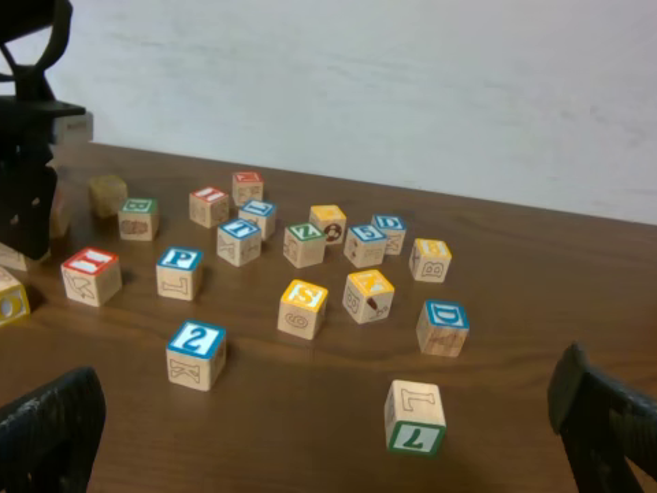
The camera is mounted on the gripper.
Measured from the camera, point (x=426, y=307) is 34.9 cm away.
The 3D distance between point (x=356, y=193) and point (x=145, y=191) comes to 26.0 cm.
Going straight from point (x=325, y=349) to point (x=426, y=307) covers 8.5 cm.
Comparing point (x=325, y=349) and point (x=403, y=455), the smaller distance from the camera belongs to point (x=403, y=455).
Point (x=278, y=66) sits 55.0 cm from the camera.
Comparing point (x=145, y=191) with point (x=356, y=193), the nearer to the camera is point (x=145, y=191).
